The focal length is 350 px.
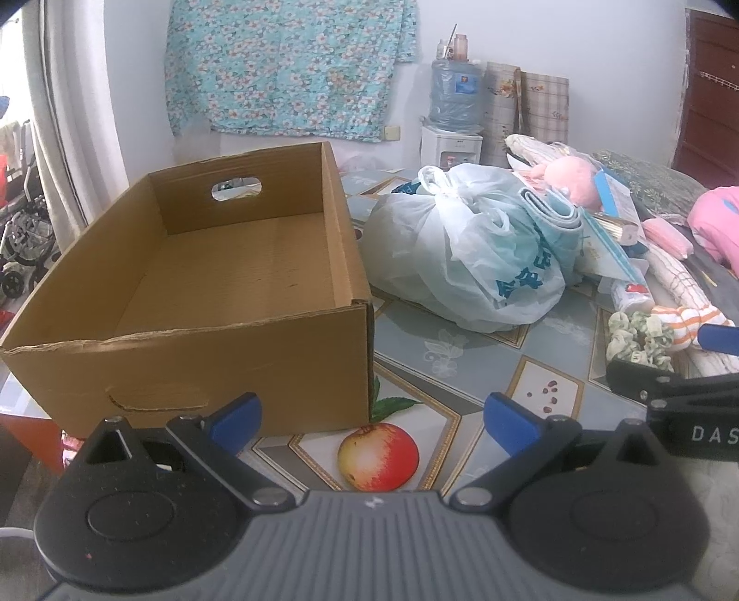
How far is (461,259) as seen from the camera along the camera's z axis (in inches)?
10.86

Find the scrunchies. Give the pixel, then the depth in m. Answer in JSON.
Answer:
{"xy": [639, 335], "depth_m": 0.253}

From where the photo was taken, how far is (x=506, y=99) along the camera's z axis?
4.620 feet

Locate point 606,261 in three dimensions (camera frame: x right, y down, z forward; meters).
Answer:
(0.232, -0.054, 0.284)

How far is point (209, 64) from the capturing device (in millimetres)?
1238

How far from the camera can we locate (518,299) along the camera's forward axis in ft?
0.95

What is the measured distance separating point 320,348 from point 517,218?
22.3cm

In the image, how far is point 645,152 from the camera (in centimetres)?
166.1

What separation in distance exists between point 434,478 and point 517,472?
0.507 feet

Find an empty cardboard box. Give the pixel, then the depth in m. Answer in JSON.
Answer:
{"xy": [193, 295], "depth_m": 0.346}

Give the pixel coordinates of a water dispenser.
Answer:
(456,116)

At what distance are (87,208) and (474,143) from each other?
182.5 centimetres

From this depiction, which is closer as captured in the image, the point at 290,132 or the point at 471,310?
the point at 471,310

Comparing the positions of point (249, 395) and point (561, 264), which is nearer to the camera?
point (249, 395)

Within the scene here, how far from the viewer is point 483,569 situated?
0.04m

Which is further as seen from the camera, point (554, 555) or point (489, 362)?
point (489, 362)

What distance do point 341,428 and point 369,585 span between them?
0.634 ft

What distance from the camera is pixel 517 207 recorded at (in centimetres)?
29.1

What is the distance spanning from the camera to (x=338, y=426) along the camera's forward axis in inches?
8.89

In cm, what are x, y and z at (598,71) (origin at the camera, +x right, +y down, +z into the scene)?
(134.3, -145.4, 132.8)
